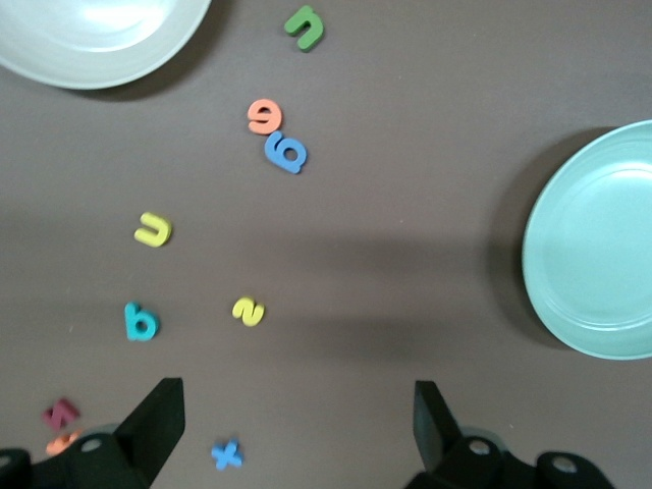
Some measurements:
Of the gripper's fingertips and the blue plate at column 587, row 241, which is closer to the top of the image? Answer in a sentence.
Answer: The blue plate at column 587, row 241 is nearer the top of the image than the gripper's fingertips.
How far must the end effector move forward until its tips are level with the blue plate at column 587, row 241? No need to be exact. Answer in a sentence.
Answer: Only counting the approach direction, the blue plate at column 587, row 241 is forward of the fingertip plane by 17 centimeters.
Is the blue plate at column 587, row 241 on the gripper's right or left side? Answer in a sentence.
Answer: In this image, the blue plate at column 587, row 241 sits on the gripper's right.
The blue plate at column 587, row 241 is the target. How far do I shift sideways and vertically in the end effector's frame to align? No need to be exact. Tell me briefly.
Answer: The gripper should go 23 centimeters right and 4 centimeters up.
